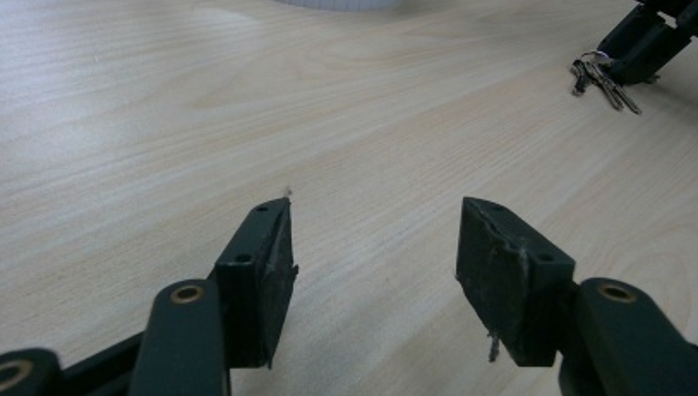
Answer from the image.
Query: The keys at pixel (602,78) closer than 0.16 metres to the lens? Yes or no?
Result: No
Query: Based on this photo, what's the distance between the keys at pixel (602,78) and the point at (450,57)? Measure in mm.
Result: 117 millimetres
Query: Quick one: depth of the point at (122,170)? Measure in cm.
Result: 13.7 centimetres
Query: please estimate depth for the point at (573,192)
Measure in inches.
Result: 7.2 inches
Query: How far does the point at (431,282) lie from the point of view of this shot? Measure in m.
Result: 0.132 metres
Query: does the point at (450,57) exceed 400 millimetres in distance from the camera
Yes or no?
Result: No
